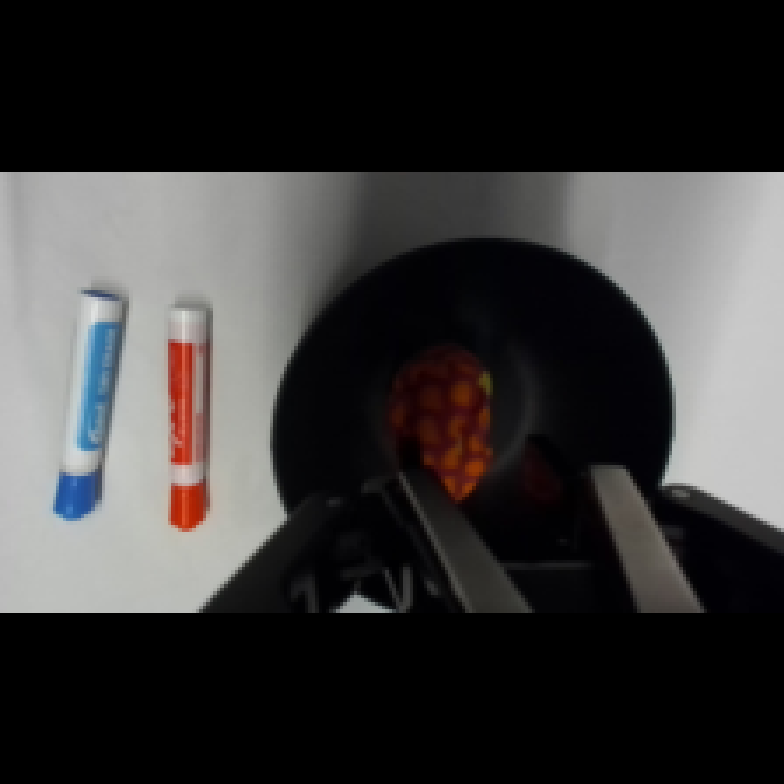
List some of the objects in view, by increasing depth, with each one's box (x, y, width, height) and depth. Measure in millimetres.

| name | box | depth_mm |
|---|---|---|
| blue dry erase marker | [52, 290, 74, 232] | 200 |
| red dry erase marker | [168, 308, 42, 224] | 204 |
| black bowl | [273, 238, 403, 294] | 212 |

